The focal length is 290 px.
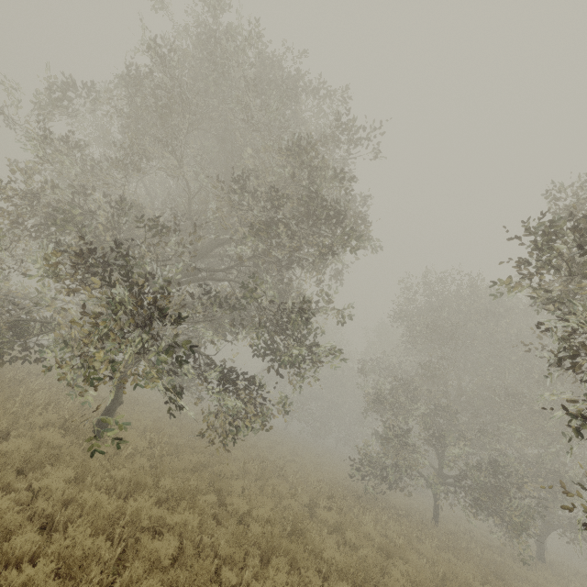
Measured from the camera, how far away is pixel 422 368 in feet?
54.1

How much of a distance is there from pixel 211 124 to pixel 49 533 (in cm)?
1320

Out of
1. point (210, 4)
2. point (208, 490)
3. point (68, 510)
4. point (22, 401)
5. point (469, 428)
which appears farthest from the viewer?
point (469, 428)

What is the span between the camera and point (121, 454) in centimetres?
817

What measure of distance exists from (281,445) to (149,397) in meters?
10.5

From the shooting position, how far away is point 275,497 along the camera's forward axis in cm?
980

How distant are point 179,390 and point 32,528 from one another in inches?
163

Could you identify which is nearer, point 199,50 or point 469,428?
point 199,50

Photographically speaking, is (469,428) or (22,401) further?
(469,428)

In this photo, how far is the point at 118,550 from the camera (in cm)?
449

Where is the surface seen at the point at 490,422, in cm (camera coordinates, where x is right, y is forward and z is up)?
(1098, 1638, -719)

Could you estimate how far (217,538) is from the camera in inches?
246

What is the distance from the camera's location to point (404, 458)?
561 inches

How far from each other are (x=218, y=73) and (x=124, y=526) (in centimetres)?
1225

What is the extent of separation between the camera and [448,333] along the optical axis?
17266mm

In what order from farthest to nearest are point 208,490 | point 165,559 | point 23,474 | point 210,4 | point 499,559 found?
1. point 499,559
2. point 210,4
3. point 208,490
4. point 23,474
5. point 165,559

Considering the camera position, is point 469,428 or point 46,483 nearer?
point 46,483

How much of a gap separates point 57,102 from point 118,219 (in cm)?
542

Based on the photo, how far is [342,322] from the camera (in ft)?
29.1

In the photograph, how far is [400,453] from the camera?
14.4 metres

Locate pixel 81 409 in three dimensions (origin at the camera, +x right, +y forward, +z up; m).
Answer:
(-8.20, 11.34, -4.48)

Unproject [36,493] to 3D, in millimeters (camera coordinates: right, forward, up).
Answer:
(-5057, 5770, -3940)

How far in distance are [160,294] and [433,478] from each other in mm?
15580
